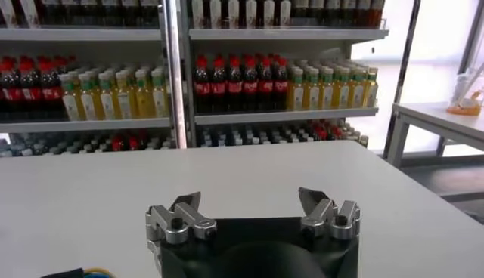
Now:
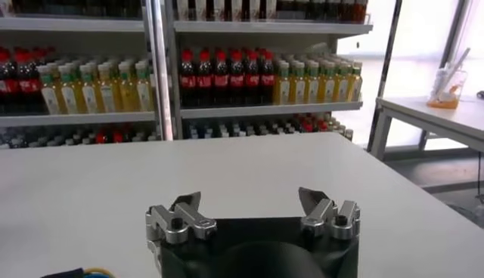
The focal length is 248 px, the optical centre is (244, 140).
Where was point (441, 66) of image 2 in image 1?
[461, 71]
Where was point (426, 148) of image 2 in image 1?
[444, 154]
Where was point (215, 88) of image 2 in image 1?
[229, 94]
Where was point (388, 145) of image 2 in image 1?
[405, 151]
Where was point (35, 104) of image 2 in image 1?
[56, 111]
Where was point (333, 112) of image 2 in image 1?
[348, 118]
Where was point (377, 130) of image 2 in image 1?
[394, 136]
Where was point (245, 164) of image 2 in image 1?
[262, 173]
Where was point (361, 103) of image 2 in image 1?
[376, 109]
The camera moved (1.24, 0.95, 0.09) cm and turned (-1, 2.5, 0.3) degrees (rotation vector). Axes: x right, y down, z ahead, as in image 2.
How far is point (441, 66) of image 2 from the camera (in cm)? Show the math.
Match in image 1: (461, 71)
Lens distortion: small
With the camera's turn undone = (461, 71) rotated by (1, -2.5, -0.3) degrees = (443, 68)
Parallax in x = 443 - 441 = 2 px, too small to triangulate
Depth ≈ 197.4 cm
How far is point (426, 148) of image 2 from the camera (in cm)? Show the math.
Match in image 1: (444, 154)
Lens distortion: small
With the camera's turn undone = (444, 154) rotated by (1, -2.5, -0.3) degrees = (427, 148)
Parallax in x = 427 - 426 = 1 px, too small to triangulate
Depth ≈ 224.0 cm
